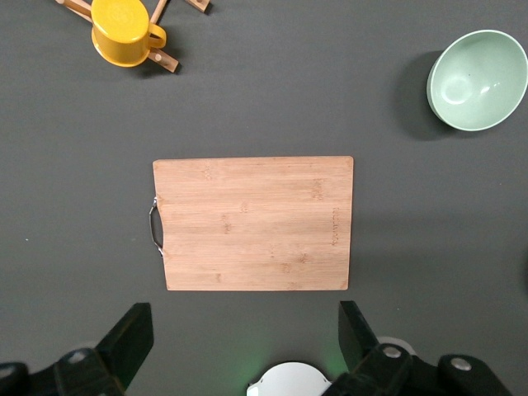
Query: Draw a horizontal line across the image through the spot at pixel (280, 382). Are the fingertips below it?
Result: No
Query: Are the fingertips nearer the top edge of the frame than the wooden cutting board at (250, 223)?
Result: No
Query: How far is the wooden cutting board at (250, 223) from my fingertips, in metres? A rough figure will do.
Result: About 0.39 m
